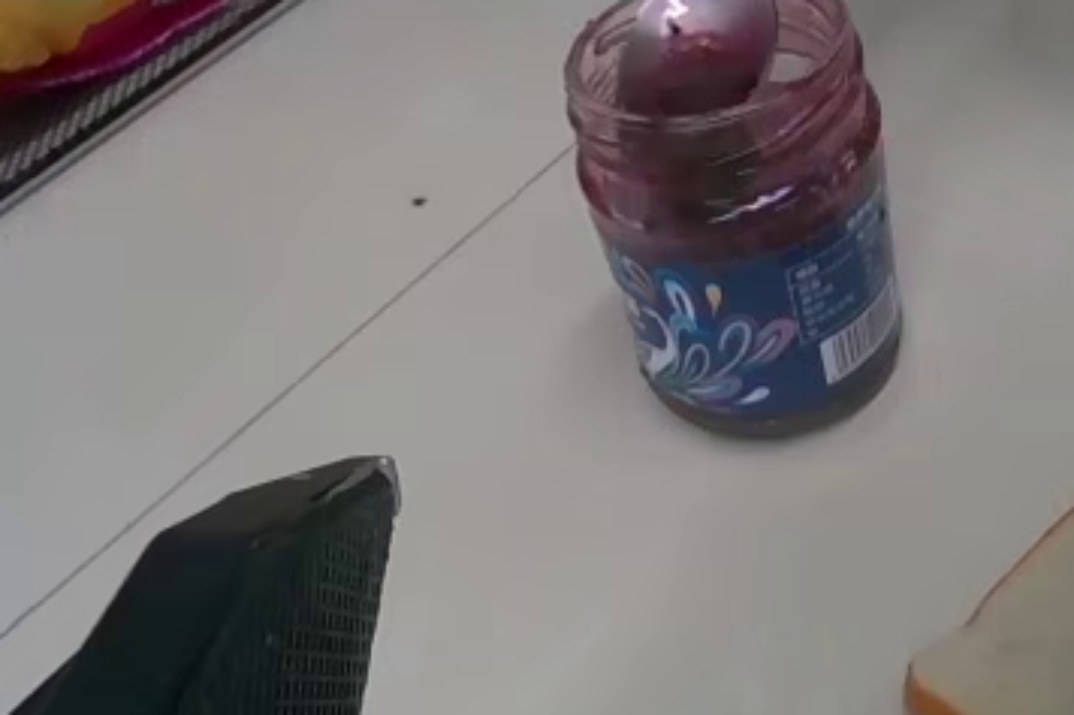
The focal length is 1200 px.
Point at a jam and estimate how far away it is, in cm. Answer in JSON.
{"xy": [740, 215], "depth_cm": 21.4}
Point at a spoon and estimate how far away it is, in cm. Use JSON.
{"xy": [698, 49], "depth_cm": 21.3}
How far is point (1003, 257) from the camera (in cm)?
28.1
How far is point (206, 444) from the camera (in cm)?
29.5
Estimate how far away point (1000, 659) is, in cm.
20.5
